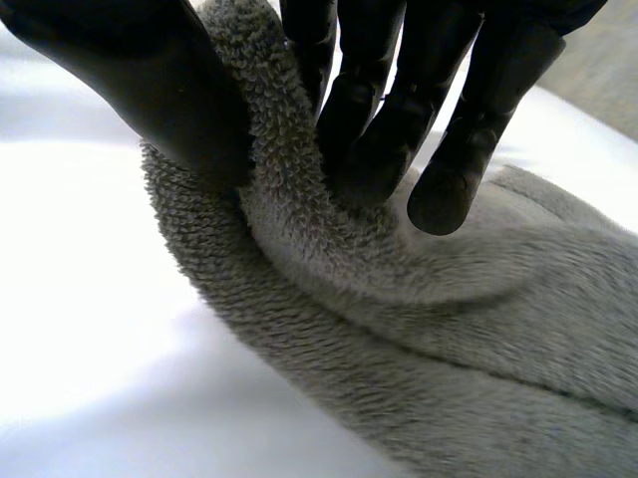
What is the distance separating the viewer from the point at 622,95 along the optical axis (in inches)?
26.83

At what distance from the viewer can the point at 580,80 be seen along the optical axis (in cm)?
74.6

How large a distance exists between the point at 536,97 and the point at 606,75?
0.115m

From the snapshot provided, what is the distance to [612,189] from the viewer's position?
0.472 metres

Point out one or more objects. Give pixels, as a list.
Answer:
- towel [449, 349]

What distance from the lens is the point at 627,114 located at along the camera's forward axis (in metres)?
0.675

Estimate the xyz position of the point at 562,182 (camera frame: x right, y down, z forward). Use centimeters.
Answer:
(28.4, -6.1, 44.8)

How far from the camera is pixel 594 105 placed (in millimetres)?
724

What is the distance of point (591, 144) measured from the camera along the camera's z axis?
59.2 cm

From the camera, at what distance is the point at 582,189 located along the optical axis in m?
0.448

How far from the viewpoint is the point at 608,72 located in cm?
70.0

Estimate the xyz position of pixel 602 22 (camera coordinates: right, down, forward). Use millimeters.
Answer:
(520, -387, 705)
